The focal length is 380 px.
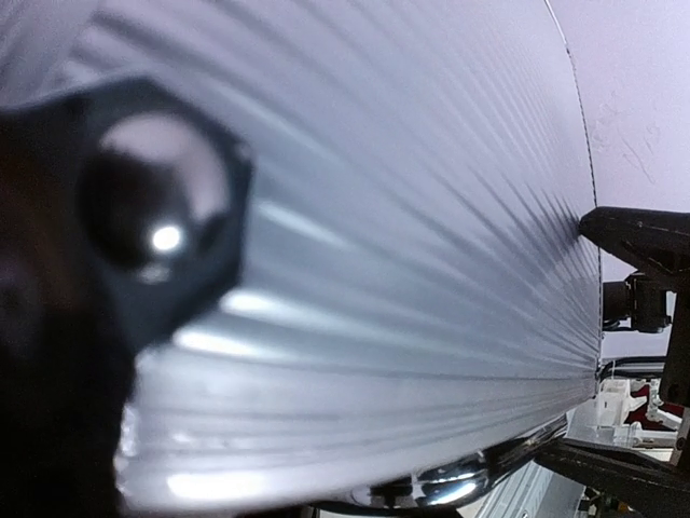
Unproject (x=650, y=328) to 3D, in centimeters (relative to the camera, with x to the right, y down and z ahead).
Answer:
(43.8, 9.9, 42.0)

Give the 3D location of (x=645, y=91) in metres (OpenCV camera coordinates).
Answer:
(0.563, -0.317, 0.511)

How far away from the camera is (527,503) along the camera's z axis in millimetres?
255

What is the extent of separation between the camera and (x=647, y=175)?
0.56 m

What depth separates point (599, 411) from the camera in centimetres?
74.5

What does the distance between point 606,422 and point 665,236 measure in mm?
940

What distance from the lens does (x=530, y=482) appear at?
263 mm

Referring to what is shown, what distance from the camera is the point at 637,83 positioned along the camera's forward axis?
20.29 inches

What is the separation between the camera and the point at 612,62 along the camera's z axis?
0.53 m

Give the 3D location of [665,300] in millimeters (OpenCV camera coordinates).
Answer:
(448, 57, 400)

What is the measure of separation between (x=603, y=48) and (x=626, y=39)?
0.180ft

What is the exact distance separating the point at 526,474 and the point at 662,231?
9.88 inches

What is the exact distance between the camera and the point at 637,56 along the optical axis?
49.3 centimetres

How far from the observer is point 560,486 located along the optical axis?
381mm

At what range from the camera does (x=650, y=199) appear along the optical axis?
0.57 m

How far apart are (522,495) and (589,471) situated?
218mm
